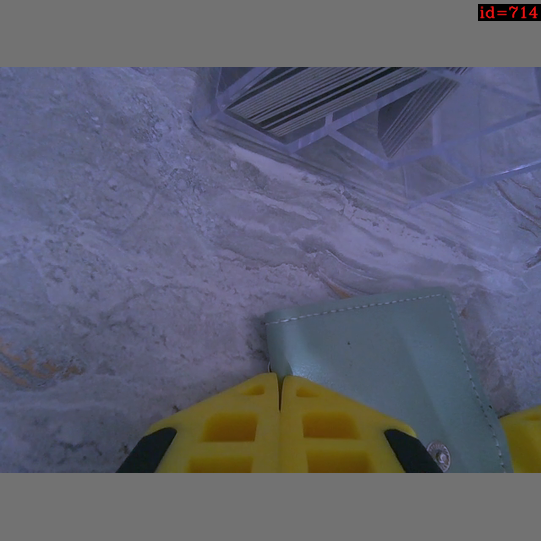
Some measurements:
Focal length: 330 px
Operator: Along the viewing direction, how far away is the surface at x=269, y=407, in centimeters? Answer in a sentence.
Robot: From the viewpoint of this photo, the surface at x=269, y=407 is 7.1 cm away.
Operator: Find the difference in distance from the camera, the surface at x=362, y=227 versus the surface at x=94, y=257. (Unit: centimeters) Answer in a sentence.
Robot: The distance from the camera to the surface at x=362, y=227 exceeds that to the surface at x=94, y=257 by 4.5 cm.
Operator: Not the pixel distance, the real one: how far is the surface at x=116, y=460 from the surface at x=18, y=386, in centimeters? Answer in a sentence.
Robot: The straight-line distance between the surface at x=116, y=460 and the surface at x=18, y=386 is 2.7 cm.
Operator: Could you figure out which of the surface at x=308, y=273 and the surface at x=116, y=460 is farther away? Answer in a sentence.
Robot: Of the surface at x=308, y=273 and the surface at x=116, y=460, the camera is farther from the surface at x=308, y=273.
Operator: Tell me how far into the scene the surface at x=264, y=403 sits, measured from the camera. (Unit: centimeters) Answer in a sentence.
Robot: The surface at x=264, y=403 has a depth from the camera of 7.2 cm.
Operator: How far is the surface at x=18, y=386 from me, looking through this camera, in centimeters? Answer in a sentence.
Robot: The estimated depth of the surface at x=18, y=386 from the camera is 7.2 cm.
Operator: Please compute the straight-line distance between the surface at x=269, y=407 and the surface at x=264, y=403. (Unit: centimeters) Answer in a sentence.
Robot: A string stretched from the surface at x=269, y=407 to the surface at x=264, y=403 would measure 0.2 cm.
